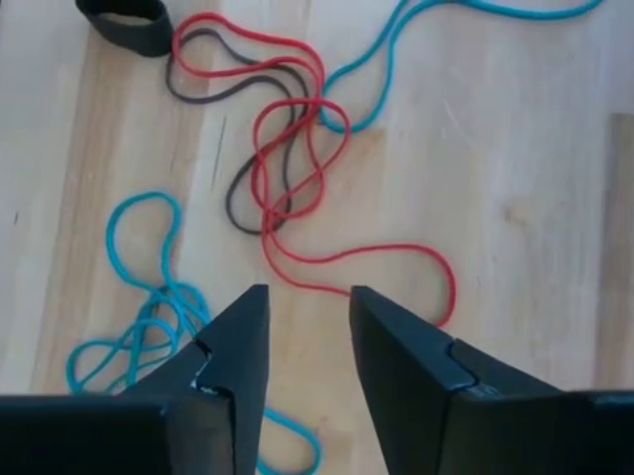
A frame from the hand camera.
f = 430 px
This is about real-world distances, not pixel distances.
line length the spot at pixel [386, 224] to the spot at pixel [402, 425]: 5 inches.
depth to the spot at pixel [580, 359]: 7 inches.
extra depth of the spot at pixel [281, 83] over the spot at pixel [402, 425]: 5 inches.
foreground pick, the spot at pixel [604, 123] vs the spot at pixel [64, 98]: The spot at pixel [604, 123].
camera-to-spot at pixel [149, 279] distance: 8 inches.
